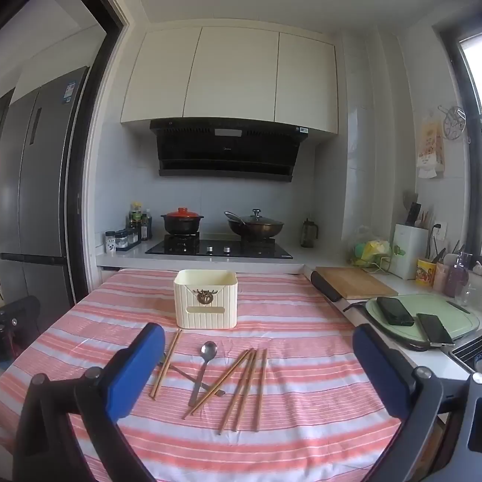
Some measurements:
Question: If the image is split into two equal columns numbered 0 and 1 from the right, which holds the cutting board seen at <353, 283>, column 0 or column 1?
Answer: column 0

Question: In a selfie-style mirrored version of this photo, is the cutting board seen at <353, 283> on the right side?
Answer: no

